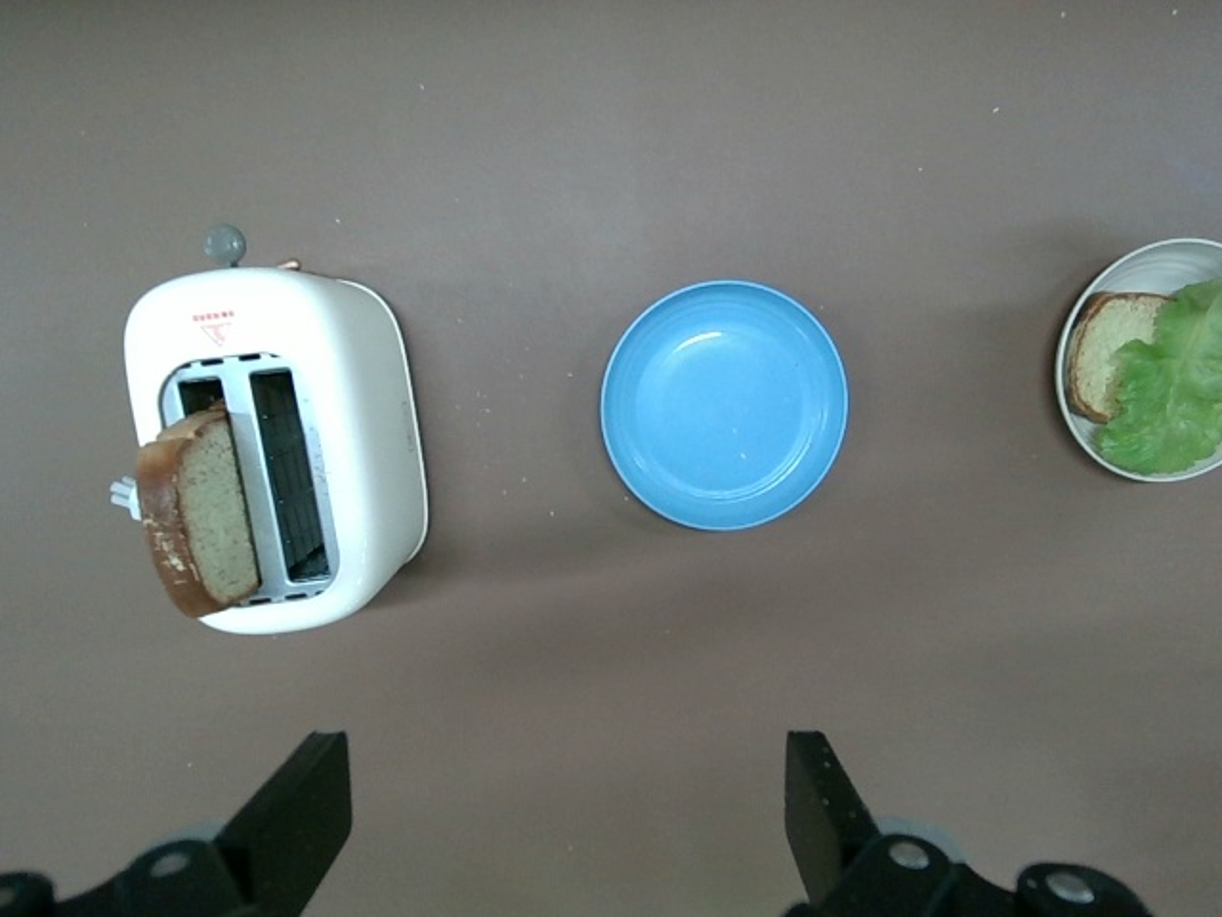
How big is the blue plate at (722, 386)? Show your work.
True size ≈ 20.0 cm
Opposite edges: (724, 281), (724, 530)
Apparent size = 530 − 281 = 249 px
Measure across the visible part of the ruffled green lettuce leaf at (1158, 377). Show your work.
True size ≈ 13.0 cm
Opposite edges: (1158, 318), (1158, 472)
Apparent size = 472 − 318 = 154 px
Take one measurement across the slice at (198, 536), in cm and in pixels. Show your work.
True size ≈ 10.2 cm
Opposite edges: (176, 425), (214, 611)
Apparent size = √((214 − 176)² + (611 − 425)²) = 190 px
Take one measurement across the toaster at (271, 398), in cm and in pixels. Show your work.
True size ≈ 21.7 cm
Opposite edges: (251, 268), (308, 626)
Apparent size = √((308 − 251)² + (626 − 268)²) = 363 px
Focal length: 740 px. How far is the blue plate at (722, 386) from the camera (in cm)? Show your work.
Distance = focal length × true size / apparent size = 740 × 20.0 / 249 = 59.4 cm
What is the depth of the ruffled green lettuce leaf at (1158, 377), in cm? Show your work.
Distance = focal length × true size / apparent size = 740 × 13.0 / 154 = 62.5 cm
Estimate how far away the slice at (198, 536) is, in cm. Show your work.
Distance = focal length × true size / apparent size = 740 × 10.2 / 190 = 39.7 cm
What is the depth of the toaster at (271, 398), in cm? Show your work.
Distance = focal length × true size / apparent size = 740 × 21.7 / 363 = 44.2 cm
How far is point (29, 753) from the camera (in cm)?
62.7
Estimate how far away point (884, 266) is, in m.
0.604
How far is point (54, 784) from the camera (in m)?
0.633
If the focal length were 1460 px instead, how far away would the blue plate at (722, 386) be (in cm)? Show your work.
Distance = focal length × true size / apparent size = 1460 × 20.0 / 249 = 117.3 cm
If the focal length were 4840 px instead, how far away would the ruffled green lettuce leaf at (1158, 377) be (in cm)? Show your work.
Distance = focal length × true size / apparent size = 4840 × 13.0 / 154 = 408.6 cm
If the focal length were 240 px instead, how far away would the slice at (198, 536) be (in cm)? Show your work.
Distance = focal length × true size / apparent size = 240 × 10.2 / 190 = 12.9 cm
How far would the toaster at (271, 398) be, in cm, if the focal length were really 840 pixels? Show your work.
Distance = focal length × true size / apparent size = 840 × 21.7 / 363 = 50.2 cm
